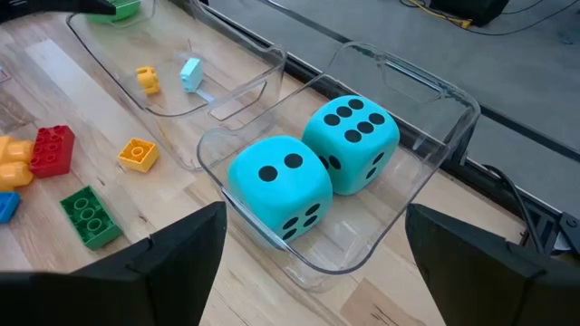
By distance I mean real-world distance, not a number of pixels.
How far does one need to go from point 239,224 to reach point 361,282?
0.142 meters

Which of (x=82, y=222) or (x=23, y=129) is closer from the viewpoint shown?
(x=82, y=222)

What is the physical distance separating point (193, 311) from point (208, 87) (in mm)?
420

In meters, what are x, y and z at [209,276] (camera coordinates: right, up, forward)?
(-0.025, -0.035, 0.090)

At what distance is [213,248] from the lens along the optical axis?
0.092 meters

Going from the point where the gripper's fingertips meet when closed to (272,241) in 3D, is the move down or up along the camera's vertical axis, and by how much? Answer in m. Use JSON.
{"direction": "down", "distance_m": 0.041}

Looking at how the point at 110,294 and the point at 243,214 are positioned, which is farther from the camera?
the point at 243,214

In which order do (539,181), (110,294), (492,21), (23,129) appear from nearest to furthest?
(110,294)
(23,129)
(539,181)
(492,21)

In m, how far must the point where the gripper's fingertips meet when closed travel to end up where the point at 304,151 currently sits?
0.177

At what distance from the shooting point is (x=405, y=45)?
224.4 cm

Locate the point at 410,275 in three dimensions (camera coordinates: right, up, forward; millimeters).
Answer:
(124, -116, 302)

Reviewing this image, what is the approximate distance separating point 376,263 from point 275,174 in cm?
14.7

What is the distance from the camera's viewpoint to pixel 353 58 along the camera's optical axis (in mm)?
372

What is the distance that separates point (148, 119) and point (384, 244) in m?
0.349

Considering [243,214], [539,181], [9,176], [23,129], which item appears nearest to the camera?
[243,214]

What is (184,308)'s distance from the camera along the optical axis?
0.075 metres

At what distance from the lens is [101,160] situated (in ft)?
1.204

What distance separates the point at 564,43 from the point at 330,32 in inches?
72.51

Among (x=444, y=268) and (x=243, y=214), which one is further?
(x=243, y=214)

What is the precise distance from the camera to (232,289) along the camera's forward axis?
0.286 metres

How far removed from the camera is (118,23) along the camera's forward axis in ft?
1.803

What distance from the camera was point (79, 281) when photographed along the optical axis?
4.2cm

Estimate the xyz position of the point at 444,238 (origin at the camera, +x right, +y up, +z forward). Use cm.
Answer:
(4.4, -2.1, 8.4)

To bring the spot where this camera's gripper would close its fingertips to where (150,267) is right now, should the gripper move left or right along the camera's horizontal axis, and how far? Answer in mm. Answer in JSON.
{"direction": "left", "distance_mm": 39}

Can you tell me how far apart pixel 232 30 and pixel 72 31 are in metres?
0.291

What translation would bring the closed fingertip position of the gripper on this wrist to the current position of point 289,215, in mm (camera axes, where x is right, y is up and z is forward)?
(-11, -26, 145)

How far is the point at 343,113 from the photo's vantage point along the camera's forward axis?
31.7cm
